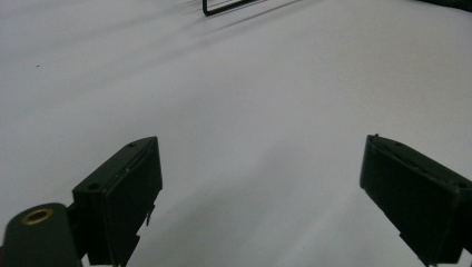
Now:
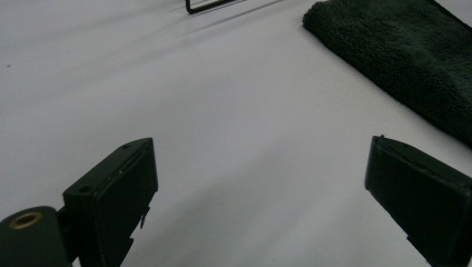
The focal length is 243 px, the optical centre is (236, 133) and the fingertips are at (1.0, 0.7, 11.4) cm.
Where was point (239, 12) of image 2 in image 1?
[256, 13]
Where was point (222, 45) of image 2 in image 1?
[239, 44]
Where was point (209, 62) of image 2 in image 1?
[227, 62]
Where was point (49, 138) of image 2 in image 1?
[70, 137]
